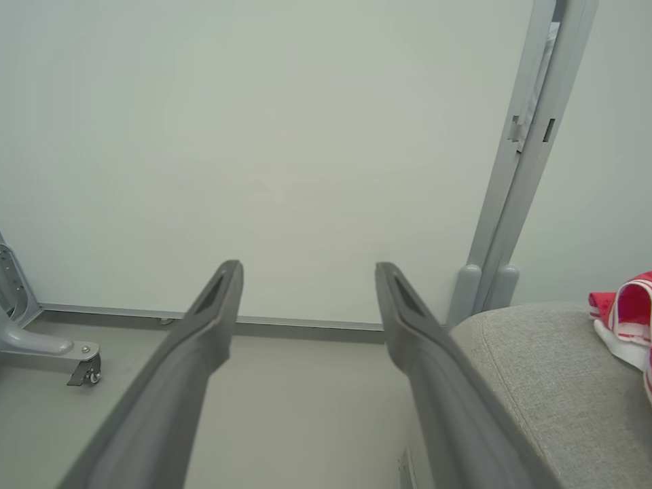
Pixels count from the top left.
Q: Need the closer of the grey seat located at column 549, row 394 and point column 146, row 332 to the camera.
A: the grey seat located at column 549, row 394
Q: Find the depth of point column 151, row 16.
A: ~41.5 cm
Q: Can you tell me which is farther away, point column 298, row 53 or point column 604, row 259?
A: point column 604, row 259
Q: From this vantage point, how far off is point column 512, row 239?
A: ~58.2 cm
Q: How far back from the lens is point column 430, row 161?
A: ~52.0 cm
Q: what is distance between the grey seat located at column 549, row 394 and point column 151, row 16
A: ~60.3 cm
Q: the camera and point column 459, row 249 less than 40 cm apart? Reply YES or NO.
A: NO
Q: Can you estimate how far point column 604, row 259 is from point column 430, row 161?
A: ~35.6 cm
